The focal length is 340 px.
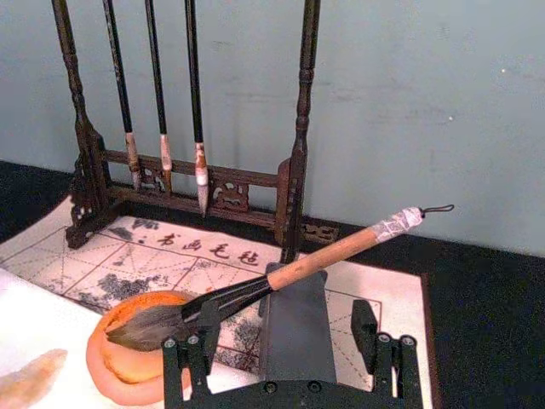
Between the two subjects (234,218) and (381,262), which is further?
(381,262)

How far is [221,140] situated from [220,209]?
148 mm

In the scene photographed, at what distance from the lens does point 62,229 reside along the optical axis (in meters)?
0.435

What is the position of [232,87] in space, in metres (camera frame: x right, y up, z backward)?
(-0.049, 0.154, -0.438)

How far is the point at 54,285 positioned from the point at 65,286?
0.48 inches

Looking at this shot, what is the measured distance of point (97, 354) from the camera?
25.7 centimetres

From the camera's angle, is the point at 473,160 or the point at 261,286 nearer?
the point at 261,286

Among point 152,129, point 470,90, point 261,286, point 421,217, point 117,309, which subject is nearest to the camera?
point 421,217

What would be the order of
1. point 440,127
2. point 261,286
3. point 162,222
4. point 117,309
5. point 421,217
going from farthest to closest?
point 162,222, point 440,127, point 117,309, point 261,286, point 421,217

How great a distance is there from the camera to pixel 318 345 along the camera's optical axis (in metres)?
0.212

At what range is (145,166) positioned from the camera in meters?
0.374

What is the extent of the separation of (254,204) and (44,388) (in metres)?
0.320

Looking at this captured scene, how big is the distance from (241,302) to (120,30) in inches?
16.19

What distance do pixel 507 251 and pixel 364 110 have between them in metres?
0.254

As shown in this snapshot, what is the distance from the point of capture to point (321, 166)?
0.450 metres

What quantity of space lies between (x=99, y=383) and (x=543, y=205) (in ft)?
1.583

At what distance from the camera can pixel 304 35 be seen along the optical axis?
270mm

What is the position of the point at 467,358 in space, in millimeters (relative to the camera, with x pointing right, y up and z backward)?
(166, -130, -280)

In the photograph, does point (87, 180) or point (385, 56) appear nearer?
point (385, 56)

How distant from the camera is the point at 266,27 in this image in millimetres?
391

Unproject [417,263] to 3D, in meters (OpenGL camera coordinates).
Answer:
(0.173, -0.069, -0.394)

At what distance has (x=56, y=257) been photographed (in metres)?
0.384

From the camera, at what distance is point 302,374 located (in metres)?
0.193
